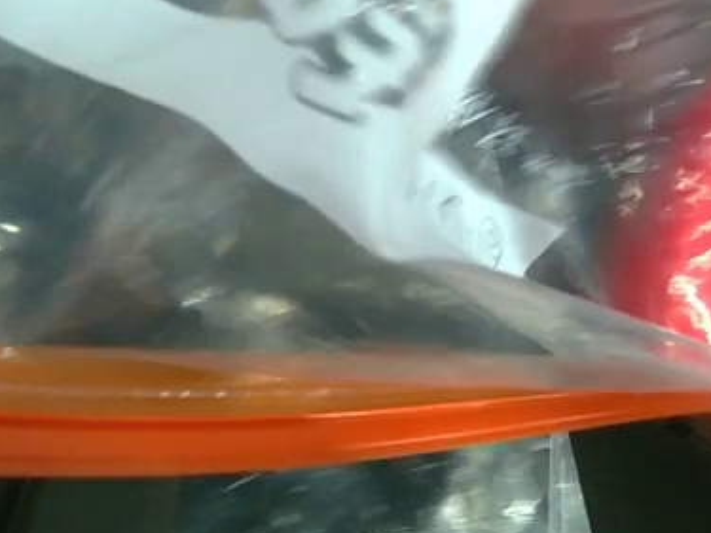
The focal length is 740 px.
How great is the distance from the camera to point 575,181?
189 mm

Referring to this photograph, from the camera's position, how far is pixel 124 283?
15.7cm

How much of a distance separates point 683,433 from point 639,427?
14 millimetres

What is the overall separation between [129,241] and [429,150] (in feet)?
0.235

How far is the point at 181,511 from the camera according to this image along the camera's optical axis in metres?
0.161

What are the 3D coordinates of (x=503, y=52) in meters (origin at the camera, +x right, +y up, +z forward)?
(0.039, 0.056, 0.190)

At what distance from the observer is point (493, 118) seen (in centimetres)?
18.8

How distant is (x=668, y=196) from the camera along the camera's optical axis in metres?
0.185

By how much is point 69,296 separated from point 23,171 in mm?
28

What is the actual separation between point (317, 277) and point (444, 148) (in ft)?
0.154

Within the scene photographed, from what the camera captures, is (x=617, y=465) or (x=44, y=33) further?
(x=44, y=33)

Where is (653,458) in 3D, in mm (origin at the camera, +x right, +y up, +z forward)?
(40, -26, 98)

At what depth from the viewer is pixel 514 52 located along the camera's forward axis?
0.624 ft

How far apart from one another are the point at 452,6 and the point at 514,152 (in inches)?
1.57

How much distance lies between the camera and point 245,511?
16.3cm

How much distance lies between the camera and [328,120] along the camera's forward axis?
166 millimetres

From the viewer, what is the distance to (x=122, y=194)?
160mm

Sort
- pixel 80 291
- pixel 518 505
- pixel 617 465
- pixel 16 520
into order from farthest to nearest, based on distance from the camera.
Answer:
pixel 518 505 → pixel 80 291 → pixel 617 465 → pixel 16 520

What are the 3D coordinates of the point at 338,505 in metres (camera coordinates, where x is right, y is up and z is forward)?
(-0.004, -0.054, 0.168)

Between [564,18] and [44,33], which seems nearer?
[44,33]

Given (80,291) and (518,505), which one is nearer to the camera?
(80,291)

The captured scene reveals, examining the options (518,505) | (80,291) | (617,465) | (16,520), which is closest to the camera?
(16,520)

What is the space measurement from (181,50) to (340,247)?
5.6 centimetres
